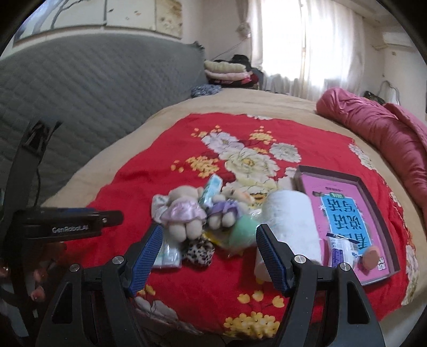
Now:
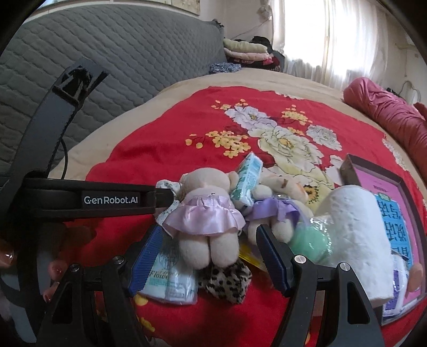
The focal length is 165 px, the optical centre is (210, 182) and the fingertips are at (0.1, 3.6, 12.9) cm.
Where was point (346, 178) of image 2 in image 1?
[296, 184]
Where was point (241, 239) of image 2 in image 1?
[206, 227]
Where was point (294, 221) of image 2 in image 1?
[235, 214]
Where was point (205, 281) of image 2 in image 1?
[186, 253]
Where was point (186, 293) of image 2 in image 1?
[174, 258]
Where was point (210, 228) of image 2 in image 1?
[185, 217]
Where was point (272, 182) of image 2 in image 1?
[225, 192]
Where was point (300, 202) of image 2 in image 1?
[243, 203]
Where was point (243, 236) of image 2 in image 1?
[207, 224]
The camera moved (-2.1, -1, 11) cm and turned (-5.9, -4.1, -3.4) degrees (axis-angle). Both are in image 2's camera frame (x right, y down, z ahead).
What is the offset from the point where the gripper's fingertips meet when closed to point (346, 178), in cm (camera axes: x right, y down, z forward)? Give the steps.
Same point in image 1: (296, 184)
Lens distortion: too large to triangulate
Depth by eye ≈ 22.6 cm
Right of the camera ≈ 24.8 cm
Down from the camera ≈ -0.8 cm
From the fingertips = (right, down, depth) − fingertips = (24.8, -0.8, 22.6) − (0.1, 3.6, 12.9) = (24.7, -4.4, 9.7) cm
Between the fingers? no
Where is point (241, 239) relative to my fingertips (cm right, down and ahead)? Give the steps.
Same point in image 1: (206, 227)
Lens distortion: small
Without the rotation = (206, 227) rotated by (5.9, 4.1, 3.4) degrees = (216, 209)
Disparity in y = 209 − 239 = -30 px
Pixels from centre = 209 − 182 = 27 px
Depth = (focal length × move down − pixels from centre × move ahead) / disparity = (165 × (-1) − 27 × 11) / (-30) = (-165 − 297) / (-30) = -462 / (-30) = 15.4 cm
Right of the camera ≈ 3.0 cm
Down from the camera ≈ 5.6 cm
From the fingertips = (right, down, depth) − fingertips = (3.0, 5.6, 15.4) − (0.1, 3.6, 12.9) = (2.9, 2.0, 2.5) cm
Between the fingers? no
